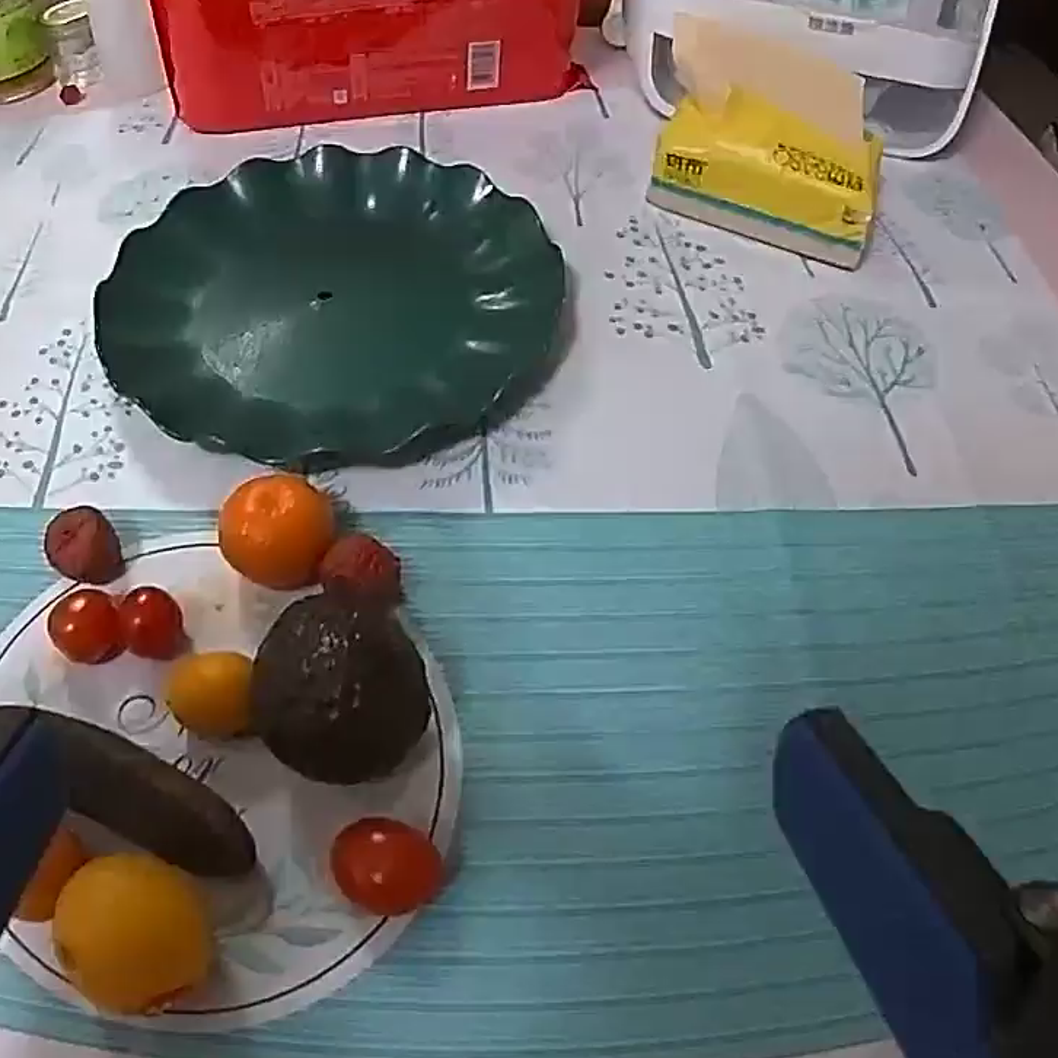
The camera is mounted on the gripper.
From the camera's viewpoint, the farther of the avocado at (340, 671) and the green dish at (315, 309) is the green dish.
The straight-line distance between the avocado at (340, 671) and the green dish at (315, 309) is 23.0 centimeters.
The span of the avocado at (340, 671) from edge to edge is 6.0 centimeters.
